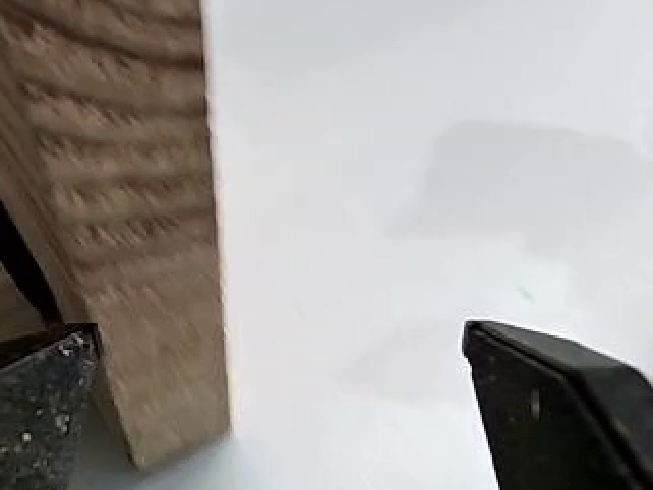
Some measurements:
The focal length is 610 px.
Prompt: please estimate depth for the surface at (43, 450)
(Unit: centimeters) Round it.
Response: approx. 7 cm

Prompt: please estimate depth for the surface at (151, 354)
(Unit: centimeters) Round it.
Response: approx. 11 cm

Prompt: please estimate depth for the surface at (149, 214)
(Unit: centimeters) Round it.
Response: approx. 9 cm

